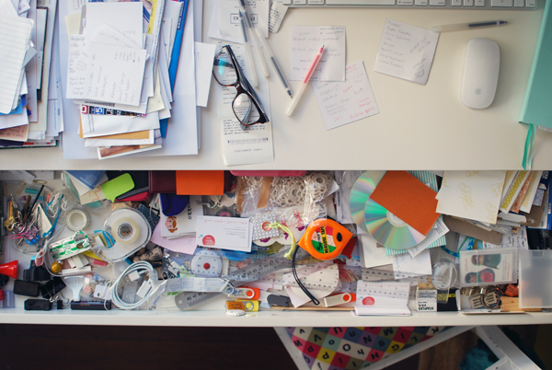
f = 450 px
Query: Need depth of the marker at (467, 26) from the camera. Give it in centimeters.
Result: It's roughly 69.0 cm from the lens.
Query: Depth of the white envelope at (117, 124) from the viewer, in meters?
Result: I'd estimate 0.682 m.
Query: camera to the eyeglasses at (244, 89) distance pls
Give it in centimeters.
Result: That's 68.2 cm.
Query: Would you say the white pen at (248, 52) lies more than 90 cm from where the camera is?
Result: No.
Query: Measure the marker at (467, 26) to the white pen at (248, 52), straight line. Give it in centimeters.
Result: I get 34.1 cm.
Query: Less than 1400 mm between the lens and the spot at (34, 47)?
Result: Yes.
